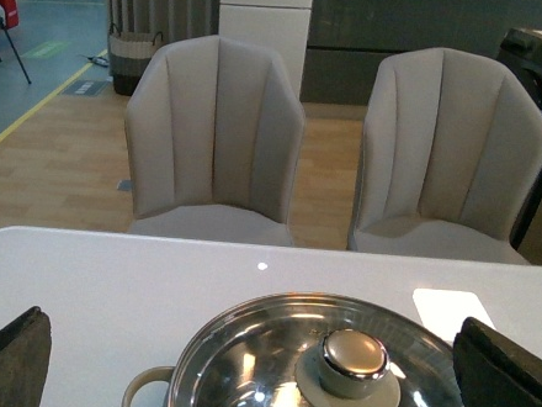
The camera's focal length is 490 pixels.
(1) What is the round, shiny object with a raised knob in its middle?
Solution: A pot lid
(2) Approach-axis distance from fingertips to the lid knob @ 354,361, please. [meters] Round it.
Solution: Roughly 0.14 metres
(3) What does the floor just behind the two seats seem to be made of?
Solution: It seems to be made of wood or a wood-look laminate.
(4) what's the in-plane offset to the lid knob @ 354,361 from the tool tip's line
[meters] Round it.
Solution: Right 0.08 metres, then down 0.16 metres
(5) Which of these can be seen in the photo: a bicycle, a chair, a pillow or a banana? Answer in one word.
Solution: Chair
